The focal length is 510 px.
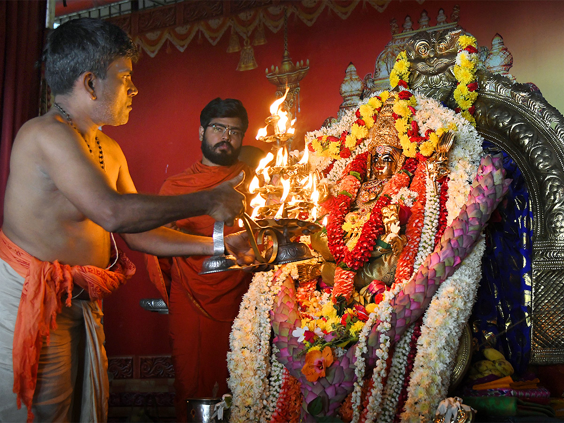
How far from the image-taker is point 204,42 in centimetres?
501

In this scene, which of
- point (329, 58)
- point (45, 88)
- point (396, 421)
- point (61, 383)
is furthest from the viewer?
point (45, 88)

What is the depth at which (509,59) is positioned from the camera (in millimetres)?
3695

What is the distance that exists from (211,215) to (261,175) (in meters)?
0.78

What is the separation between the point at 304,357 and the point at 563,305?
1.67m

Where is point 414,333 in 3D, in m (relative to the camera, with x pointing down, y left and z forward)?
(0.71, -0.77, 2.99)

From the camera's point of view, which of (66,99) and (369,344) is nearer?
(66,99)

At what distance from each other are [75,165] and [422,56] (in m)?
2.67

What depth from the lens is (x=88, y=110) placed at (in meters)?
2.34

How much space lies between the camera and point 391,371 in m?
2.95

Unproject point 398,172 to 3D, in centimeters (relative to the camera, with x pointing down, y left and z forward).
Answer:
(-27, -81, 359)

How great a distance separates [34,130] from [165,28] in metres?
3.40

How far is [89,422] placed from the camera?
2.25 metres

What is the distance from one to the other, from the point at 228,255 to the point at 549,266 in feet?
7.88

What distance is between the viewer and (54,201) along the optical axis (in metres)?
2.17

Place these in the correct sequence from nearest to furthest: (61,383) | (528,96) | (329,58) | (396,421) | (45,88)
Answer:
(61,383)
(396,421)
(528,96)
(329,58)
(45,88)

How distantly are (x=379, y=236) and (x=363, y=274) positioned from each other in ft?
0.94

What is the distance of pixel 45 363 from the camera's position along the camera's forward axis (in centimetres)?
208

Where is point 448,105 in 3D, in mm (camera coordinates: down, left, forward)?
(-746, -1170, 3621)

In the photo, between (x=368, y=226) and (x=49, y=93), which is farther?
(x=49, y=93)

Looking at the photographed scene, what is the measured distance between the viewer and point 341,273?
3330 mm

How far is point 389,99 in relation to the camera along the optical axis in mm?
3648
